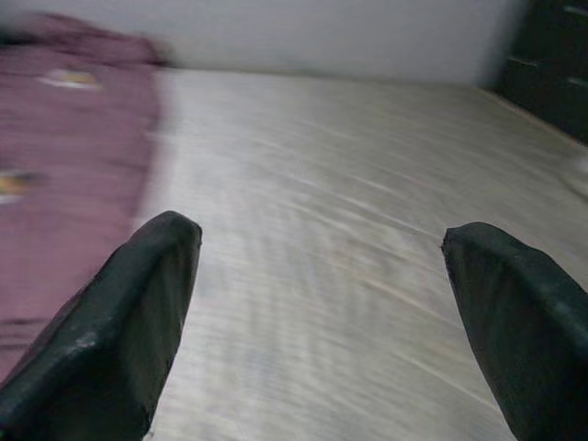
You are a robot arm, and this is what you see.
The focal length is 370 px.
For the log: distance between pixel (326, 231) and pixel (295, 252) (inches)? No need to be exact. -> 3 inches.
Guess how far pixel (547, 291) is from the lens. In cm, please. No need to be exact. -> 7 centimetres.
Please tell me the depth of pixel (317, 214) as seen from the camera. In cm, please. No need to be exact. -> 71 centimetres.
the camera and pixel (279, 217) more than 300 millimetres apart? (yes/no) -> Yes.
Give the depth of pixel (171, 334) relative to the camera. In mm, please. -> 83 millimetres.
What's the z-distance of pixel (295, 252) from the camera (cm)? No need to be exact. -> 62 centimetres.
